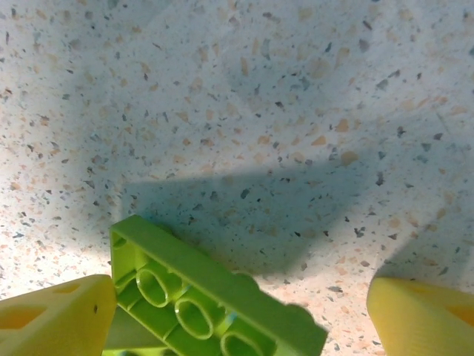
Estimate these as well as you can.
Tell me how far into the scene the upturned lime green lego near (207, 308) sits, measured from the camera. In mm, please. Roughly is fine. 81
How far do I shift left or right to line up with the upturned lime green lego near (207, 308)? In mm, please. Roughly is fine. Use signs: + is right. -10
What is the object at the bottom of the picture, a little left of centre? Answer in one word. Lego
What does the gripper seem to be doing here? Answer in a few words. Picking up a toy brick
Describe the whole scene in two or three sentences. A lime green toy brick lies with its hollow underside showing at the bottom of the view, between two yellow gripper fingers. The surface is pale and speckled with orange, grey and dark flecks. Bluish shadows fall across it.
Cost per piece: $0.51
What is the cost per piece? $0.51
